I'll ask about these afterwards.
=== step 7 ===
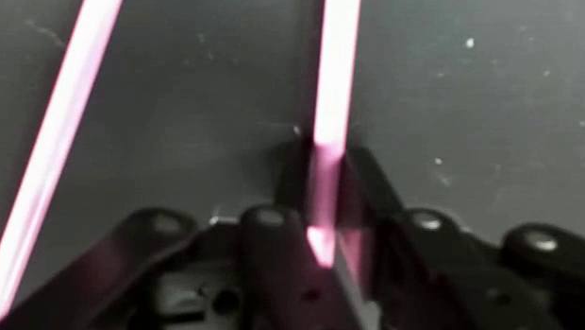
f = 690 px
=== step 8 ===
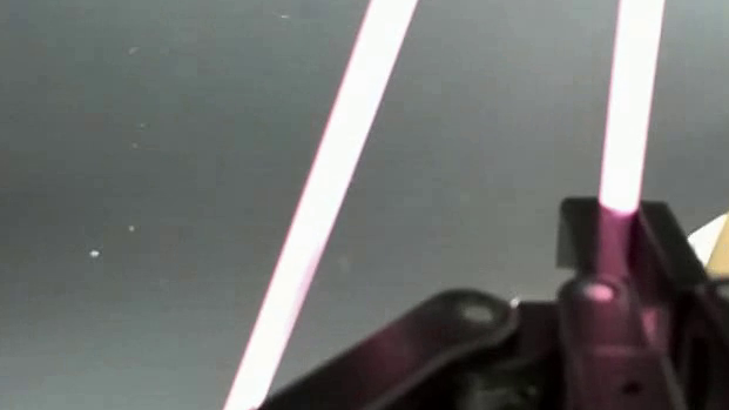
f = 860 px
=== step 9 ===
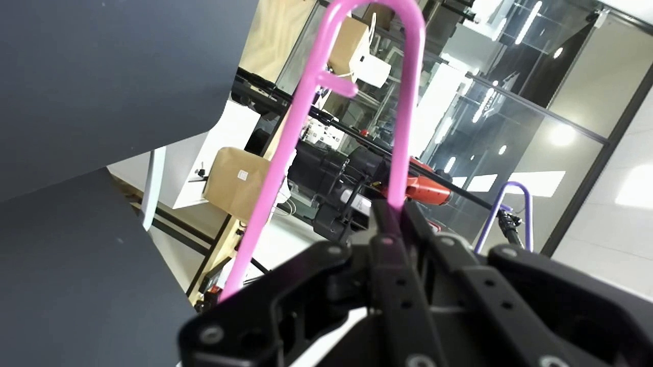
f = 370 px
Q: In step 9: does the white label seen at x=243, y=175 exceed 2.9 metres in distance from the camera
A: No
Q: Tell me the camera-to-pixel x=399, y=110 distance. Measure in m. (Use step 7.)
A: 0.172 metres
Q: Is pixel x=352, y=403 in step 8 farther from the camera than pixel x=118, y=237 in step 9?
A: No
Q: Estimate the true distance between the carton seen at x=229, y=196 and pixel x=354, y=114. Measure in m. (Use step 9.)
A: 3.692 metres
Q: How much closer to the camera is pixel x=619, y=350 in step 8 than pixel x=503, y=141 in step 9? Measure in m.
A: 3.691 metres
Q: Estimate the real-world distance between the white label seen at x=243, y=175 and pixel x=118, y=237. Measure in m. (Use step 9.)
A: 0.655 metres
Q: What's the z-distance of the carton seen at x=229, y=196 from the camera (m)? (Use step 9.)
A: 1.579 metres
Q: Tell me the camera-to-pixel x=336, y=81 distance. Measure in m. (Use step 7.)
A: 0.163 metres
